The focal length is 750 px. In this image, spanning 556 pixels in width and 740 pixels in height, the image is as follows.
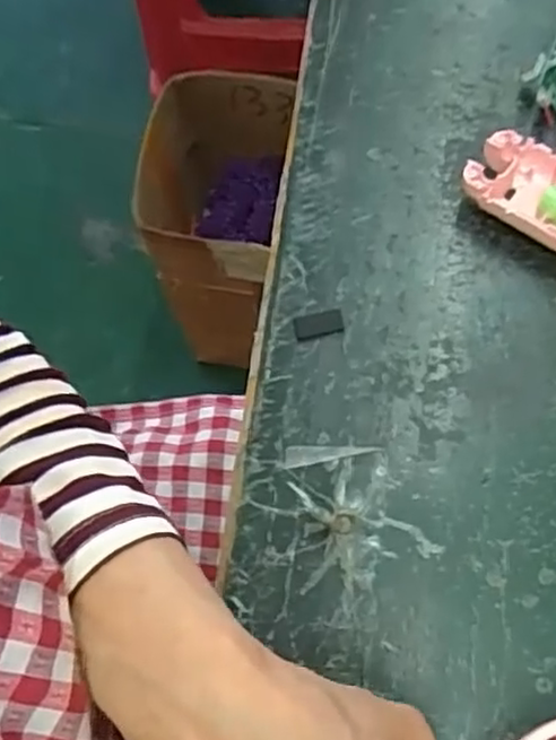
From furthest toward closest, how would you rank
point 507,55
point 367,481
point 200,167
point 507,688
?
point 200,167 > point 507,55 > point 367,481 > point 507,688

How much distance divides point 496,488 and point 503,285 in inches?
3.86

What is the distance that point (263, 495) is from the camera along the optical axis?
32.1 cm

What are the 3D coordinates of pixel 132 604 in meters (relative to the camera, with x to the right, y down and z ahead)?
(-0.047, 0.079, 0.245)

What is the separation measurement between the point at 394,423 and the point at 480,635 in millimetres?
98

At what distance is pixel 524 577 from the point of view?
0.292 metres

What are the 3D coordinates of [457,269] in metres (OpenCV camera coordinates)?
(0.085, -0.044, 0.354)

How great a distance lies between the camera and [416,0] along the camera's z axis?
41.8 centimetres

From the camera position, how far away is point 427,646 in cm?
28.7

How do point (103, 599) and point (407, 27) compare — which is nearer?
point (103, 599)

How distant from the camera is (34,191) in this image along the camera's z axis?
1.318 m

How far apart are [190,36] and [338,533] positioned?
96.0 cm

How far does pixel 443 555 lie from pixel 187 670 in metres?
0.125

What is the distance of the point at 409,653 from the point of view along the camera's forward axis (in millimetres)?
287

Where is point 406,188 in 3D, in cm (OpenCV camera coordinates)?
(6.4, -8.4, 37.4)

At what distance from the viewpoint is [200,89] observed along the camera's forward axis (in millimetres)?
911

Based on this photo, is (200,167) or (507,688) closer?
(507,688)

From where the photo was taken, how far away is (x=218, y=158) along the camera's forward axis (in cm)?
96.5

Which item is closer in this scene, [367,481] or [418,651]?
[418,651]

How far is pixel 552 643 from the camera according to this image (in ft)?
0.920

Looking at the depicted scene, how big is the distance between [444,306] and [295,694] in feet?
0.638

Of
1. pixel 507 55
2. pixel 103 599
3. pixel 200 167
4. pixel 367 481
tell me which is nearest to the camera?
pixel 103 599
